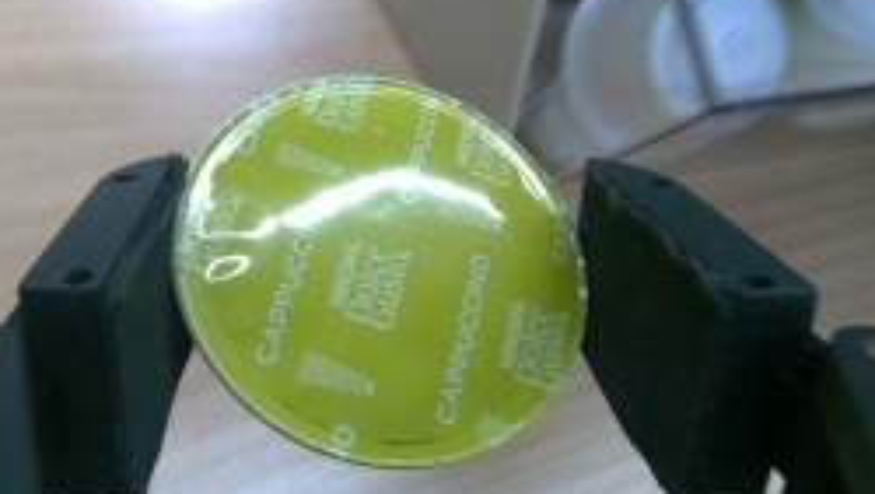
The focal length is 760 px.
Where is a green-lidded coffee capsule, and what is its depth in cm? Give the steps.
Location: (379, 268)
Edge pixels: (176, 271), (579, 271)
Span in pixels = 579 - 176 = 403 px
True span ~ 5.1 cm
Distance from the camera = focal length * true span / span in pixels = 760 * 5.1 / 403 = 9.6 cm
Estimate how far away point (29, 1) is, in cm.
27.0
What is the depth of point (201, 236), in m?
0.094
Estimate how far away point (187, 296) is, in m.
0.092
